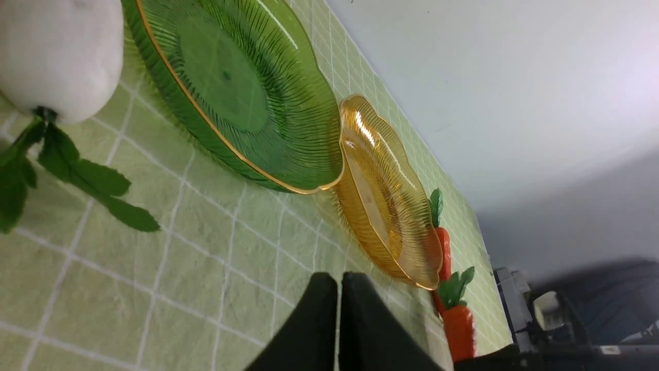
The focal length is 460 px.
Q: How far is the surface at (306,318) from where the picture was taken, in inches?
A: 3.6 in.
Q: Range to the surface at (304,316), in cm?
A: 9.2 cm.
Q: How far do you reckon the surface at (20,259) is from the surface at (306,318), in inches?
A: 6.3 in.
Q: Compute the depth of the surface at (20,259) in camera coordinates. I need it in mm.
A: 192 mm.
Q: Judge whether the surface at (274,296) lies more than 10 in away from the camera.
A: Yes.
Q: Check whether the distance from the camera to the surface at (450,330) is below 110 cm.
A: Yes.
